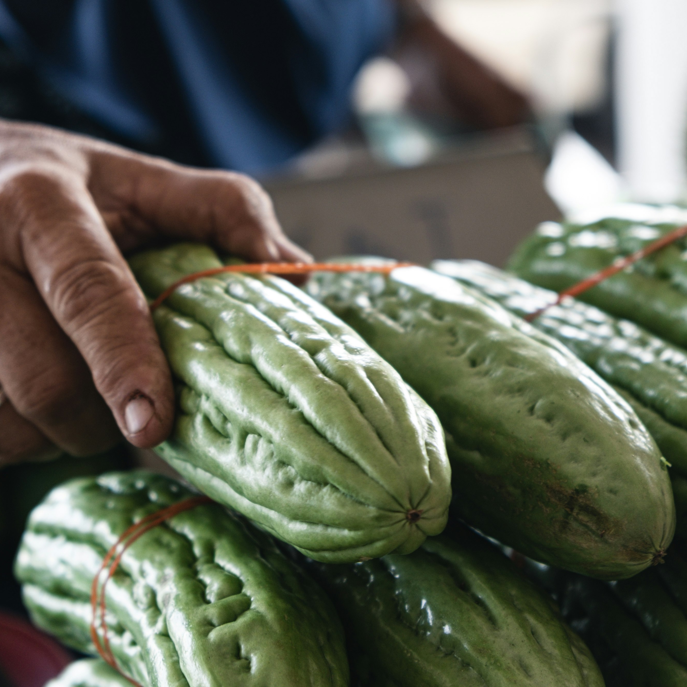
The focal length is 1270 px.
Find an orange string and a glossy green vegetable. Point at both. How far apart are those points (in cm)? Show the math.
Orange string: at (279, 271), depth ≈ 37.8 cm
Glossy green vegetable: at (676, 412), depth ≈ 35.1 cm
Gap across the image ≈ 11.9 cm
Depth gap = 37.8 - 35.1 = 2.7 cm
Straight-line distance = √(gap across the image² + depth gap²) = √(11.9² + 2.7²) = 12.2 cm
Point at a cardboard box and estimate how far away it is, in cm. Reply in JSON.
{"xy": [422, 205], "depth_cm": 67.0}
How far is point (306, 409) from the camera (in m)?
0.310
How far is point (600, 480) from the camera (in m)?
0.320
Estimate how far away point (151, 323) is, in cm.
35.8
